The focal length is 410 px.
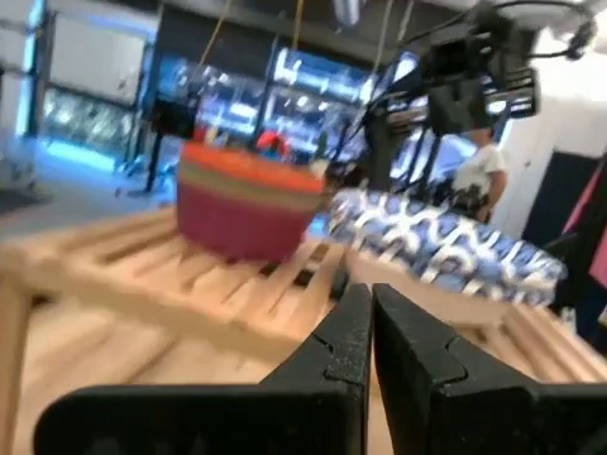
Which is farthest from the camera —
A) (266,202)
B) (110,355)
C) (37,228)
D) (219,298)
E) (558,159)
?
(558,159)

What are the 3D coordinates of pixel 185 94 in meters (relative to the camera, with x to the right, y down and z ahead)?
(-1.458, -1.656, 5.200)

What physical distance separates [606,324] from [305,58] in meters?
4.275

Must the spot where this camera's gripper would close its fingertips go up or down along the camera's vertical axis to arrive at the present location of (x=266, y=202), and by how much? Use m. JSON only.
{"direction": "up", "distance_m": 0.038}

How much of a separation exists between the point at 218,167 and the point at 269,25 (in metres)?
5.374

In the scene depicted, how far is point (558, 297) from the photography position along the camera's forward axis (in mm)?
731

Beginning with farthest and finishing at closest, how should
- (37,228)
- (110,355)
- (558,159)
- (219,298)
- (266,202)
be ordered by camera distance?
1. (558,159)
2. (37,228)
3. (110,355)
4. (266,202)
5. (219,298)

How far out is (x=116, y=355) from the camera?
0.446m

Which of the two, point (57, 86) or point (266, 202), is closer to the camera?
point (266, 202)

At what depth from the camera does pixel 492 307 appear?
0.864ft

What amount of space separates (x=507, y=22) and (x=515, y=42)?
3.1 centimetres

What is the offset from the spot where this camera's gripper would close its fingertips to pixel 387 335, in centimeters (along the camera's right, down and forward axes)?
(-0.1, 0.2, -2.6)

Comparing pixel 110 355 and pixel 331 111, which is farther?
pixel 331 111

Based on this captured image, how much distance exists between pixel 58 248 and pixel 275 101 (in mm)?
5161

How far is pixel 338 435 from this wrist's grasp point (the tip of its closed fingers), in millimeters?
74

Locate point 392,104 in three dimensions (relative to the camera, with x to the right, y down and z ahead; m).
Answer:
(0.113, -0.156, 0.511)

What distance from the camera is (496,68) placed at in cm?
46.1

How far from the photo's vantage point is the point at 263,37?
5102 millimetres

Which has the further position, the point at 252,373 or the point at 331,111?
the point at 331,111

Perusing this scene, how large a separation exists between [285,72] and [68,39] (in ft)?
8.765

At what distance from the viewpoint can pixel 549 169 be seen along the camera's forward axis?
193.25 inches

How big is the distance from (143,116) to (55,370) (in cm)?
530.6

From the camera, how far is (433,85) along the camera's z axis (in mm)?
488

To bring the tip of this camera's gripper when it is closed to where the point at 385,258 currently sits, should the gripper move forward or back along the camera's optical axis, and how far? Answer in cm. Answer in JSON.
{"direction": "forward", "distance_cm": 15.6}

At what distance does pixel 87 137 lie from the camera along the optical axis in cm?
526.8

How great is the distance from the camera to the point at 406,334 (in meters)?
0.073

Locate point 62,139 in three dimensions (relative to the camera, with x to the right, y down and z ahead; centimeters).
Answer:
(-298.0, -109.0, 527.7)
